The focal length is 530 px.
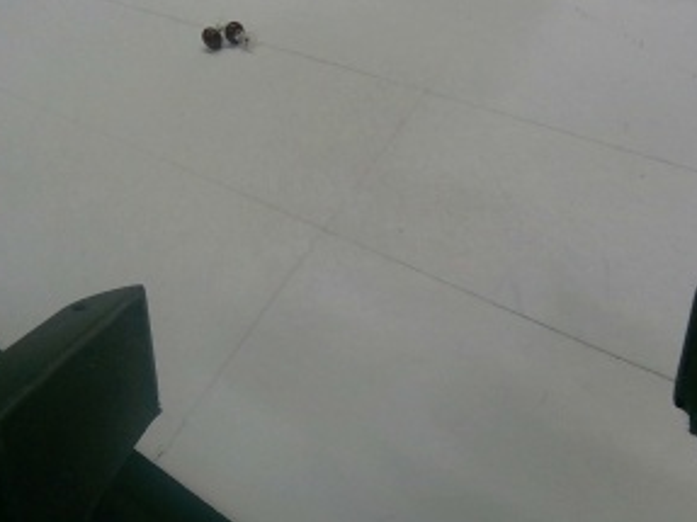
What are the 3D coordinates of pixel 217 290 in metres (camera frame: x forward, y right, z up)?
(0.219, -0.054, -0.012)

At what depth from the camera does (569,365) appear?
0.591ft

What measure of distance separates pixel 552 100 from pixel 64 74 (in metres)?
0.272

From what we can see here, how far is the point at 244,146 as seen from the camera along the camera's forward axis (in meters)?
0.260

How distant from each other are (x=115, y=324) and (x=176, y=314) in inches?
5.63

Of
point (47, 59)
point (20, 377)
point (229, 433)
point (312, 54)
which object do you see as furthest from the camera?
point (47, 59)

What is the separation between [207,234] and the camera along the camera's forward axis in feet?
0.769

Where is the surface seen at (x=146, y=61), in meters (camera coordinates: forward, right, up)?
(0.307, -0.115, 0.114)

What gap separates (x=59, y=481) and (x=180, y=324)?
0.498ft

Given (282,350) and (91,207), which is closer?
(282,350)

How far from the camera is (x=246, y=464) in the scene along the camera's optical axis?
180 millimetres

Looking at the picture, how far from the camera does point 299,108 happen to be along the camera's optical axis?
26.8 centimetres

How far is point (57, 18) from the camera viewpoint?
348 mm

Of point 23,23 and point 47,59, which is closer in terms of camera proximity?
point 47,59

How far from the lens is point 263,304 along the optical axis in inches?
8.33

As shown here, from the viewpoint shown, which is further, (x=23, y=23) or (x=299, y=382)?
(x=23, y=23)

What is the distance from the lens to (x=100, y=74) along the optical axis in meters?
0.308

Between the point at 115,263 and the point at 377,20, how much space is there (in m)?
0.191

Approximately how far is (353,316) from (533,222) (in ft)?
0.271

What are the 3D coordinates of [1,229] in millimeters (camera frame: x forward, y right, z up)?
(256, -165, 15)

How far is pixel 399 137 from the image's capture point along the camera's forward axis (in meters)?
0.248

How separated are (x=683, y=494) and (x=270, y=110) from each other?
235 mm

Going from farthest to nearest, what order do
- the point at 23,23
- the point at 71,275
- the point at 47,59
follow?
1. the point at 23,23
2. the point at 47,59
3. the point at 71,275
